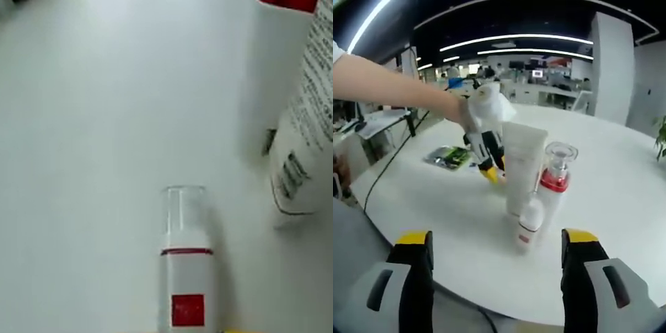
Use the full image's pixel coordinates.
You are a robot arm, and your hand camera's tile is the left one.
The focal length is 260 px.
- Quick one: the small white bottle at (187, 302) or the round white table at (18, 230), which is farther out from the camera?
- The round white table.
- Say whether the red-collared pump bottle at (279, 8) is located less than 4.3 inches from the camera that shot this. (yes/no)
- Yes.
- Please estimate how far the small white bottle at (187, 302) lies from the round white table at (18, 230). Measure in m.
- 0.149 metres.
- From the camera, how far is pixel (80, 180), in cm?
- 19.3 centimetres.
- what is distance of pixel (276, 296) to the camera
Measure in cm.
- 13.1 centimetres.
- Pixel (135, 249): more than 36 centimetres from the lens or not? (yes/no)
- No.
